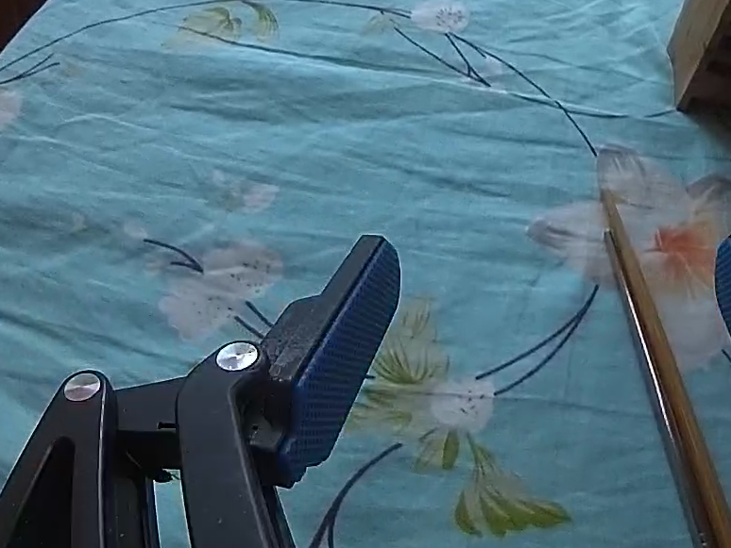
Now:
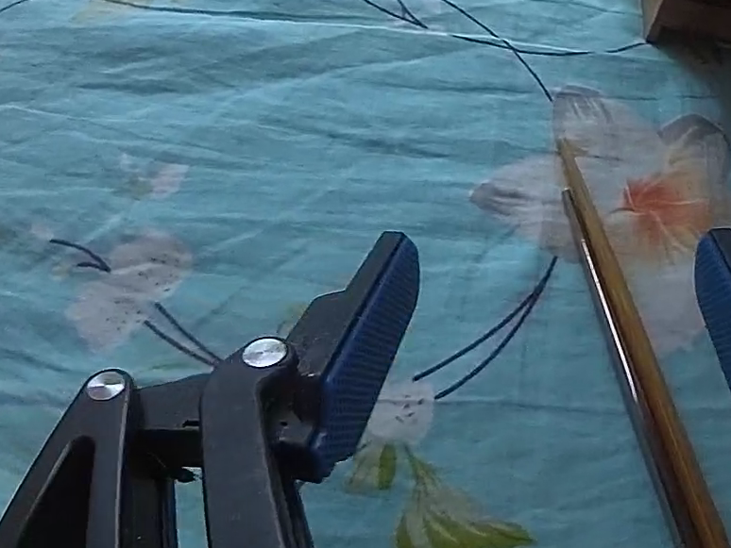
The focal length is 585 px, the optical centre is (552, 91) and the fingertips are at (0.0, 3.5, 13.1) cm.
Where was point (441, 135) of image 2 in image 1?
[502, 178]
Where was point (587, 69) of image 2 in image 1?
[627, 130]
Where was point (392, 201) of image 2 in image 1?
[460, 230]
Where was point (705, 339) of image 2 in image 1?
[722, 359]
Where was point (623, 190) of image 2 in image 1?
[655, 234]
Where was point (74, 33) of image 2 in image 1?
[164, 58]
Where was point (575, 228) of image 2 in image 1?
[614, 263]
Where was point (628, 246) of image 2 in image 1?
[658, 280]
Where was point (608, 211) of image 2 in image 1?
[642, 251]
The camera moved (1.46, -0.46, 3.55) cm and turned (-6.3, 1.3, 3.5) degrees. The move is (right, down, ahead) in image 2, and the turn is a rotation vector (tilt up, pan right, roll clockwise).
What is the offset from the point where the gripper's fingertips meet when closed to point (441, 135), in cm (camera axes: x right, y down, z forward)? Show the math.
Same point in image 1: (502, 178)
Lens distortion: small
With the camera's turn undone = (502, 178) rotated by (6.3, -1.3, -3.5) degrees = (493, 116)
Disparity in x = 493 - 441 = 52 px
Pixels from centre = 493 - 552 = -59 px
Depth = (focal length * move right - pixels from centre * move ahead) / disparity = (585 * 1.46 - (-59) * 3.55) / 52 = (854.1 - (-209.45)) / 52 = 1063.55 / 52 = 20.5 cm
Right of the camera = (x - centre x) * depth / focal length = (441 - 552) * 20.5 / 585 = -3.9 cm
Down from the camera = (y - centre y) * depth / focal length = (135 - 91) * 20.5 / 585 = 1.5 cm
Offset = (right, down, depth) - fingertips = (-3.9, 1.5, 20.5) - (0.0, 3.5, 13.1) = (-3.9, -2.0, 7.4) cm
Would closing now pinch that exact spot? no
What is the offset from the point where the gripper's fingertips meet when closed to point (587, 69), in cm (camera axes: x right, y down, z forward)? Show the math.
Same point in image 1: (627, 130)
Lens distortion: small
With the camera's turn undone = (627, 130) rotated by (6.3, -1.3, -3.5) degrees = (614, 61)
Disparity in x = 614 - 587 = 27 px
Pixels from centre = 614 - 552 = 62 px
Depth = (focal length * move right - pixels from centre * move ahead) / disparity = (585 * 1.46 - 62 * 3.55) / 27 = (854.1 - 220.1) / 27 = 634 / 27 = 23.5 cm
Right of the camera = (x - centre x) * depth / focal length = (587 - 552) * 23.5 / 585 = 1.4 cm
Down from the camera = (y - centre y) * depth / focal length = (69 - 91) * 23.5 / 585 = -0.9 cm
Offset = (right, down, depth) - fingertips = (1.4, -0.9, 23.5) - (0.0, 3.5, 13.1) = (1.4, -4.4, 10.4) cm
Would closing now pinch that exact spot? no
